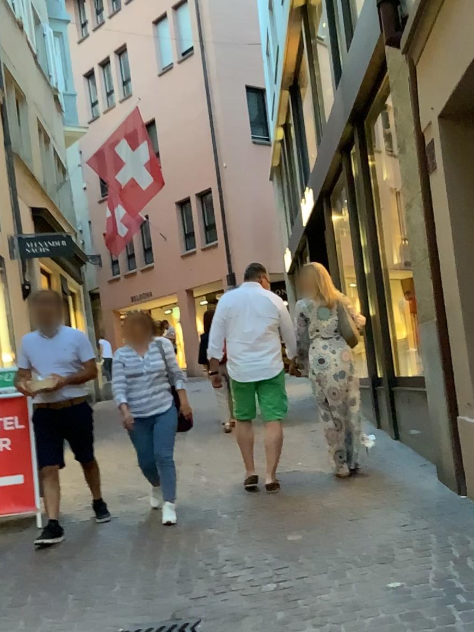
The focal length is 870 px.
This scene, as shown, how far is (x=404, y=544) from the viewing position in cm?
449

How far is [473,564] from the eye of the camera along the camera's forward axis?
394cm

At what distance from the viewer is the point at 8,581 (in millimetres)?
4882

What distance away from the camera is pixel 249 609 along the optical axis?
3884 mm

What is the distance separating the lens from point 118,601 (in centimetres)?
429
